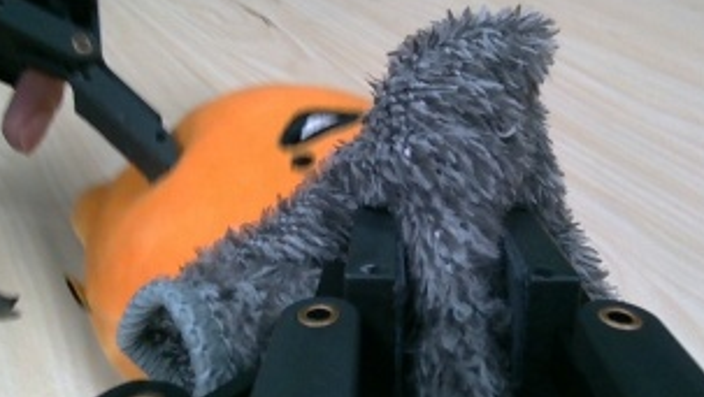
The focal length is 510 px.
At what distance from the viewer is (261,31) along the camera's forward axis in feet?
1.276

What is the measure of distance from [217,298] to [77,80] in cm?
10.6

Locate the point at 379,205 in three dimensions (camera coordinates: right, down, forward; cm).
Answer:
(0.5, 0.1, 9.1)

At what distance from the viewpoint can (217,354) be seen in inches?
3.45

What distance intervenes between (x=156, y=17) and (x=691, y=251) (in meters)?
0.416

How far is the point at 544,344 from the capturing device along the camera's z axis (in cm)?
7.2

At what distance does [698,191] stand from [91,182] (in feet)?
1.045

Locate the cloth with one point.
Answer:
(456,138)

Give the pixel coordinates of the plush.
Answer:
(212, 172)

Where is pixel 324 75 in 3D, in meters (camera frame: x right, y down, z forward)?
(-0.018, -0.082, 0.338)

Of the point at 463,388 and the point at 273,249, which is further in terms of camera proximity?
the point at 273,249

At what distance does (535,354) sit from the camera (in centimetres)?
7.3

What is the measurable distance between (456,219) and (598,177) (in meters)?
0.192

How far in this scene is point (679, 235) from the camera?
215mm

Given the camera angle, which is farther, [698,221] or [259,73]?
[259,73]

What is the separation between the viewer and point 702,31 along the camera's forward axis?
0.320m

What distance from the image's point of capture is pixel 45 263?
0.257m

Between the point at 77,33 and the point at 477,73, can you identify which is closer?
the point at 477,73

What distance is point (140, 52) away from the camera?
0.391m
